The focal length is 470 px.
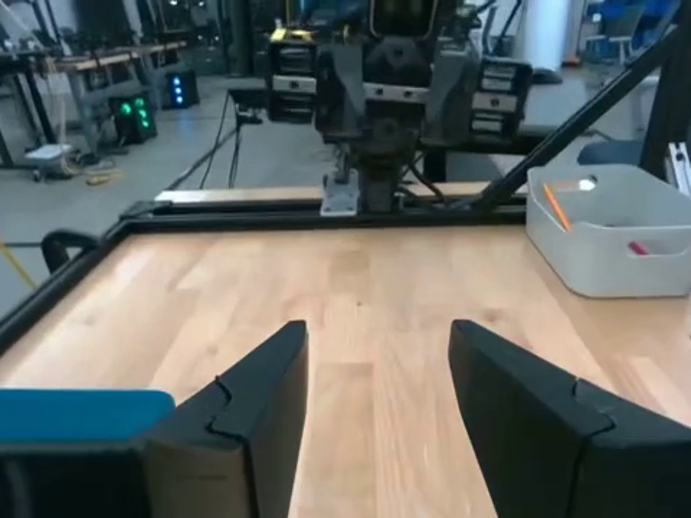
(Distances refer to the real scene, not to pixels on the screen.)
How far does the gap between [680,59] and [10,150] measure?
5.015 meters

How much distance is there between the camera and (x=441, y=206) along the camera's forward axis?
66.5cm

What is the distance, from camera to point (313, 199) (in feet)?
2.381

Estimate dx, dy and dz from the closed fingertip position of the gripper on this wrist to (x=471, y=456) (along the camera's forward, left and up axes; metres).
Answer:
(0.208, -0.077, -0.116)

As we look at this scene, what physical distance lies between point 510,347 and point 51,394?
0.307m

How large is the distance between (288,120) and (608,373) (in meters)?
0.329

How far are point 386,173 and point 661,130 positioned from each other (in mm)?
349

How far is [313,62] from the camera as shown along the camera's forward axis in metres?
0.333

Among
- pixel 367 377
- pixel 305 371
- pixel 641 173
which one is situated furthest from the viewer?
pixel 641 173

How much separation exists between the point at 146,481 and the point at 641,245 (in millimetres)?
514

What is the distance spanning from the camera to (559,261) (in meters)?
0.506

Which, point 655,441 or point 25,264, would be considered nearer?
point 655,441

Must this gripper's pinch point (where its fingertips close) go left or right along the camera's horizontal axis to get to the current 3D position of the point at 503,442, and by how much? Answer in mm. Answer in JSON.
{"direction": "right", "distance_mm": 18}

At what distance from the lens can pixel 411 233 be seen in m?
0.636

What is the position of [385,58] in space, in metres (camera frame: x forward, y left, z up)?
(0.337, -0.028, 0.145)

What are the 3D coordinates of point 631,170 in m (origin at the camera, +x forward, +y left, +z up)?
(0.581, -0.356, 0.110)

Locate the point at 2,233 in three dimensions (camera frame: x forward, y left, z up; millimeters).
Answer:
(2884, 2165, 158)

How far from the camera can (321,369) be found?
1.322 feet

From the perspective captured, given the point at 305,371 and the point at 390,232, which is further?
the point at 390,232

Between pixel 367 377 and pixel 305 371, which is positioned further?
pixel 367 377

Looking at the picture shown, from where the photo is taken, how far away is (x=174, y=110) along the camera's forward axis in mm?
5435

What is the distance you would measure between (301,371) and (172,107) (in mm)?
5918

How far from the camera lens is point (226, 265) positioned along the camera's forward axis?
0.578 metres

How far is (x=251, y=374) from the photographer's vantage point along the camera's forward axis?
0.076m

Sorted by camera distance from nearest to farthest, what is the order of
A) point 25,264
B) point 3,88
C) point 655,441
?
point 655,441
point 25,264
point 3,88

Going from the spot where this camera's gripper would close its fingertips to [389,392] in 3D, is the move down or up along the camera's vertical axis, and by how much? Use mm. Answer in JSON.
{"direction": "down", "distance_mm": 87}

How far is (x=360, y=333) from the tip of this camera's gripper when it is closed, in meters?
0.341
